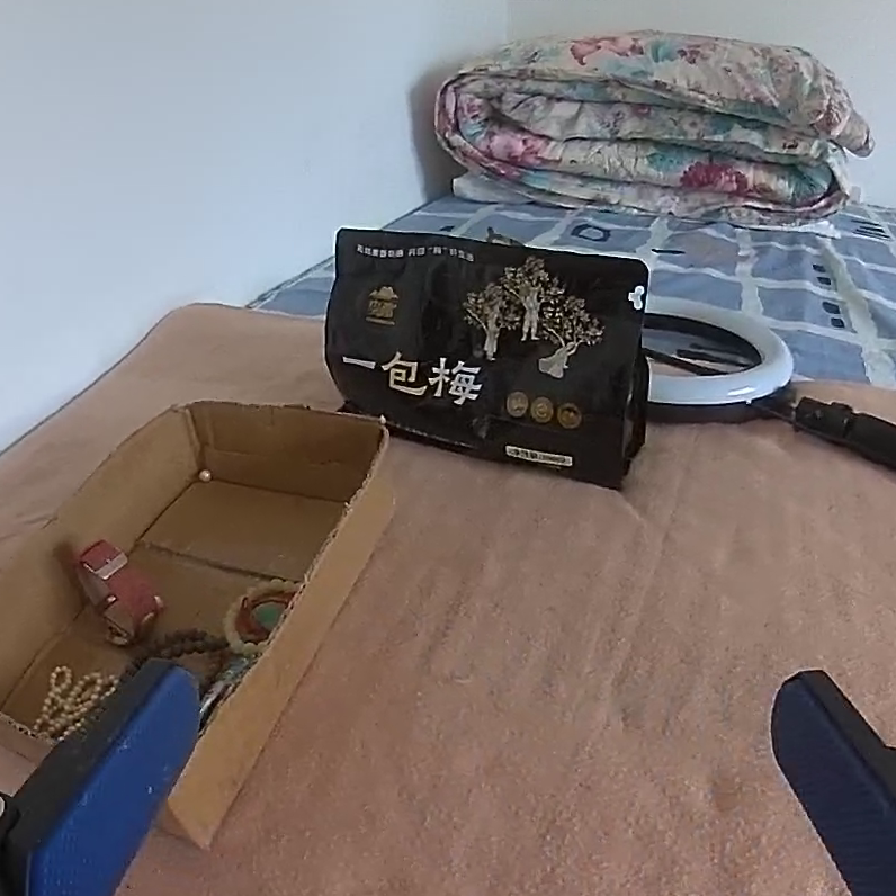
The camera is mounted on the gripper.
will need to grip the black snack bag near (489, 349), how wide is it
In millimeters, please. Roughly 146 millimeters.
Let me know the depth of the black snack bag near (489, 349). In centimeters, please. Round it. I'd say 46 centimeters.
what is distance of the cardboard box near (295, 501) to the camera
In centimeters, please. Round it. Roughly 45 centimeters.
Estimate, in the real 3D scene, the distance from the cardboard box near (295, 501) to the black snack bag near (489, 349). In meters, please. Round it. approx 0.16 meters
